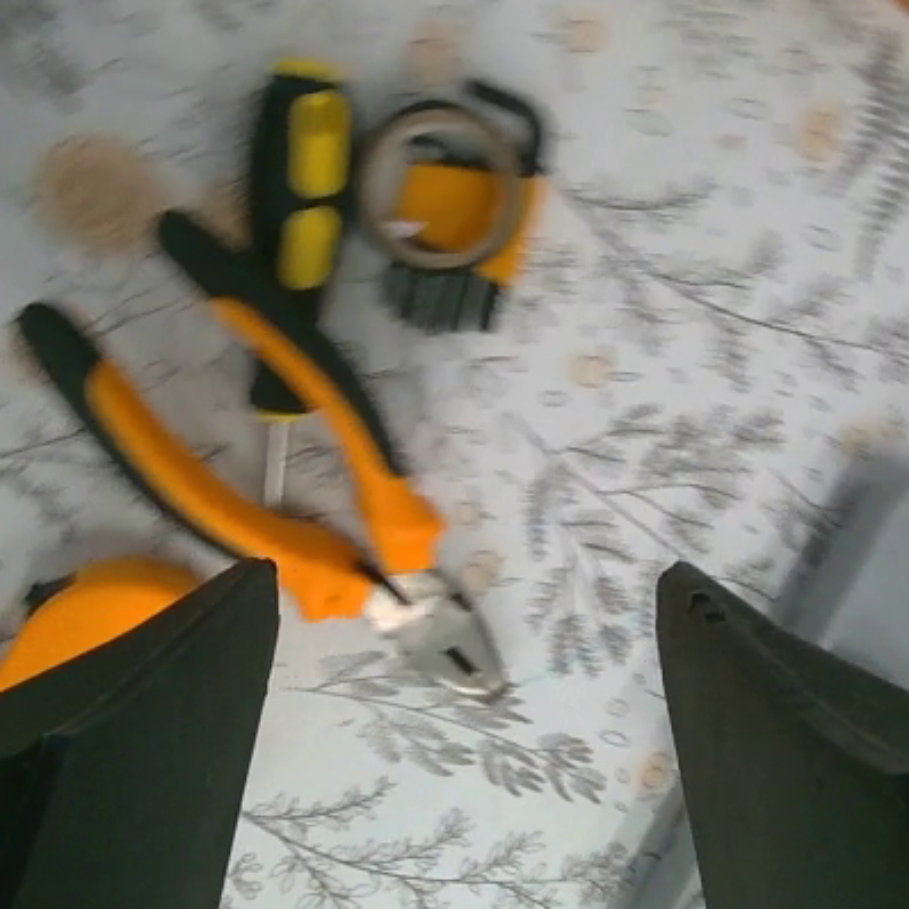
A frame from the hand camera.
**Question:** If the robot was trying to centre the pliers at pixel (199, 494), did its aim overshoot to the left? Return JSON.
**Answer:** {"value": "no"}

**Question:** Should a planner that only sees the right half of the picture be able to grasp the tape at pixel (90, 608)? Return JSON.
**Answer:** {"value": "no"}

